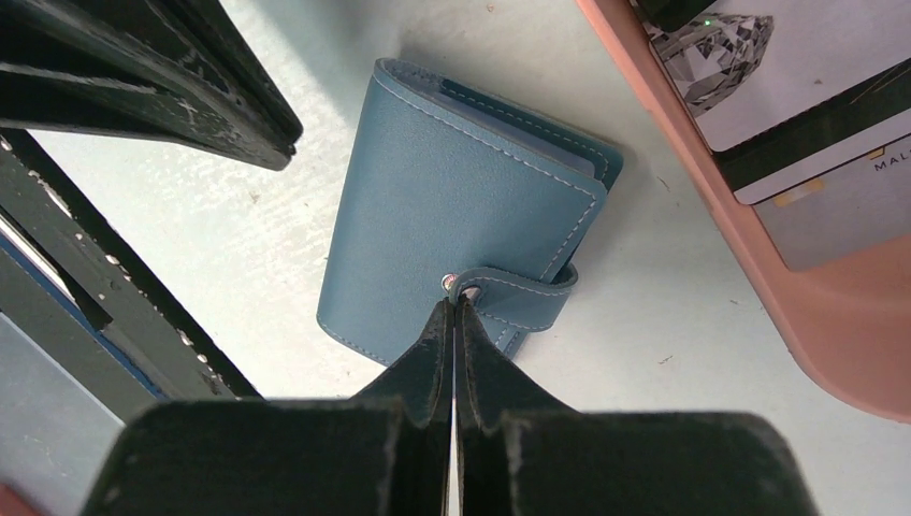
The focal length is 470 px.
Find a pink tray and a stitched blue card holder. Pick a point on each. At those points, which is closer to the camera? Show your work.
Pink tray: pixel (818, 356), depth: about 11.2 cm
Stitched blue card holder: pixel (452, 216), depth: about 13.8 cm
Comparison: 11.2 < 13.8
Closer: pink tray
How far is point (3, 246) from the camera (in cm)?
23.9
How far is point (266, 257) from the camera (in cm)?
19.9
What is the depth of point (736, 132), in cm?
11.6
